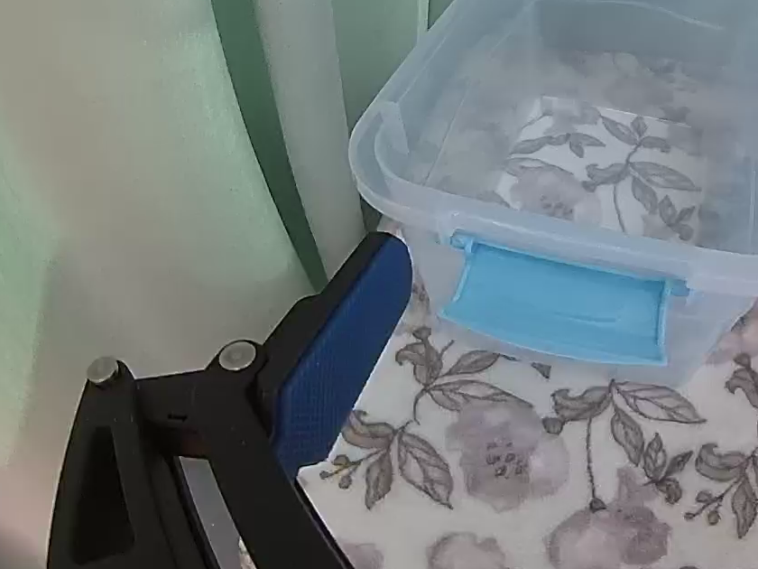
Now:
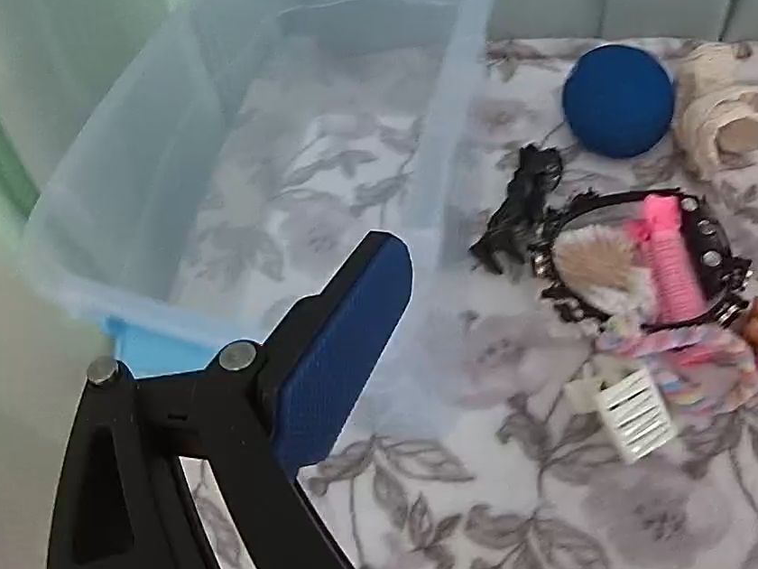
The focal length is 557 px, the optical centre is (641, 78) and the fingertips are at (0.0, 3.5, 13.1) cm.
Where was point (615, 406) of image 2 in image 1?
out of view
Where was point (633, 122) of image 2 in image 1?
out of view
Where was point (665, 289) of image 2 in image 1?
out of view
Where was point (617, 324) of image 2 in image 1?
out of view
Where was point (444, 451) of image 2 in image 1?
[679, 397]
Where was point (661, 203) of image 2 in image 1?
out of view
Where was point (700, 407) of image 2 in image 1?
out of view
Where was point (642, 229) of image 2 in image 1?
out of view
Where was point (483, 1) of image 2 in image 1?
out of view
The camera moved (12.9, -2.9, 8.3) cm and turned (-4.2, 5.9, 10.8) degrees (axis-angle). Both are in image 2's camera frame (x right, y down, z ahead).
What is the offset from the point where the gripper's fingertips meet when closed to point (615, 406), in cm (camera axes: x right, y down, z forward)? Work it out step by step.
Same point in image 1: out of view, so can't triangulate
Depth ≈ 22.5 cm
Right of the camera ≈ -1.2 cm
Down from the camera ≈ 15.1 cm
Offset = (right, down, depth) − fingertips = (-1.2, 15.1, 22.5) − (0.0, 3.5, 13.1) = (-1.2, 11.6, 9.4) cm
If I closed now, would that point be between the fingertips? no
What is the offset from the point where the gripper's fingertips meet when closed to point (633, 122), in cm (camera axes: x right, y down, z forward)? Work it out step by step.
Same point in image 1: out of view, so can't triangulate
Depth ≈ 37.4 cm
Right of the camera = (x − centre x) × depth / focal length = (633 − 641) × 37.4 / 557 = -0.5 cm
Down from the camera = (y − centre y) × depth / focal length = (122 − 78) × 37.4 / 557 = 3.0 cm
Offset = (right, down, depth) − fingertips = (-0.5, 3.0, 37.4) − (0.0, 3.5, 13.1) = (-0.5, -0.5, 24.3) cm
If I closed now, would that point be between the fingertips? no
